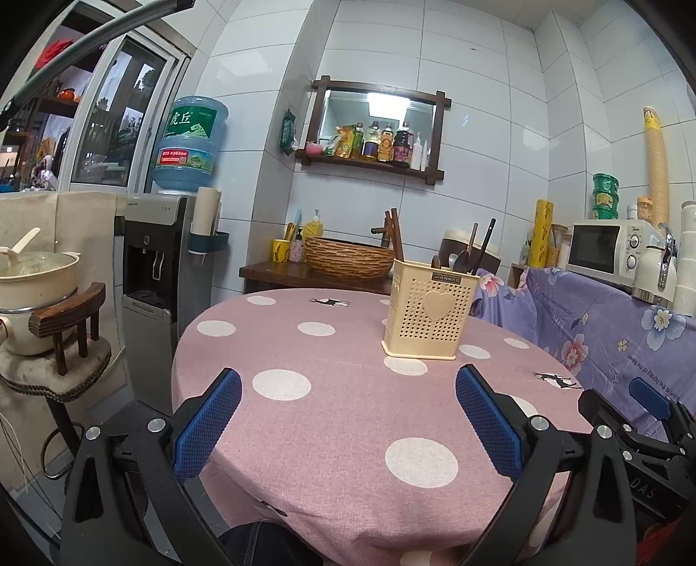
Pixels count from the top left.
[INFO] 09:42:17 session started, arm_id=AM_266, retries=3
Which is closer: point (296, 509), point (525, 335)?
point (296, 509)

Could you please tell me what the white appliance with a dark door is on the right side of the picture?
It is a microwave oven.

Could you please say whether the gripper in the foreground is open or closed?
The gripper is open, with a wide gap between its blue-padded fingers.

Need to know if the round table at pixel (348, 413) is further from the camera than point (207, 444). True or false?
true

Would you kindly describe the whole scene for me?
This is a kitchen or dining area with white tiled walls and a table covered by a pink cloth with white dots. A water dispenser stands on the left, a mirror with a shelf of bottles hangs on the back wall, and a counter draped in purple floral cloth is on the right. Dark gripper arms with blue pads reach in from the bottom of the view.

Which is farther out, the woven basket at pixel (348, 258) or the cream perforated utensil holder at pixel (429, 311)?
the woven basket

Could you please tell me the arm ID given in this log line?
AM_266

